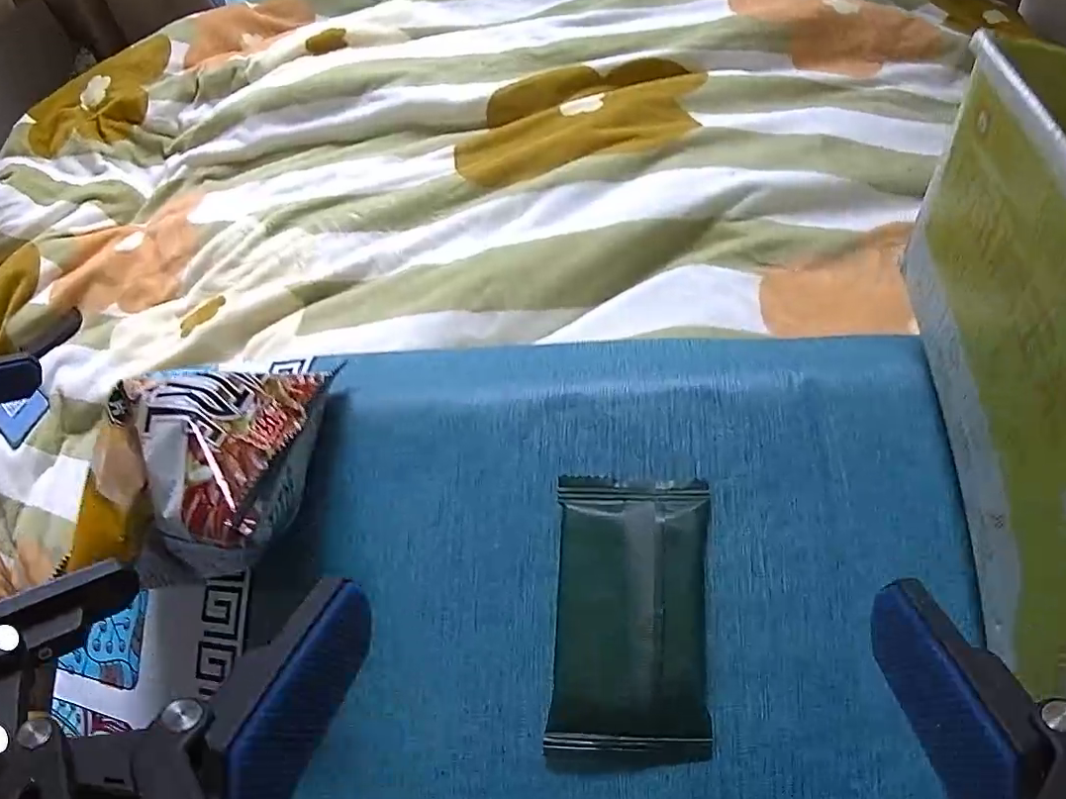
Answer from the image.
Guess how far the dark green snack bar is from the lens. Measure in millimetres. Answer: 190 millimeters
Determine whether the dark green snack bar is wider than 100 millimeters. Answer: no
Calculate the distance from the dark green snack bar located at (628, 621) to the floral quilt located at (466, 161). Measure in millimetres. Answer: 530 millimeters
please estimate depth for the floral quilt
Measure in millimetres. Answer: 576 millimeters
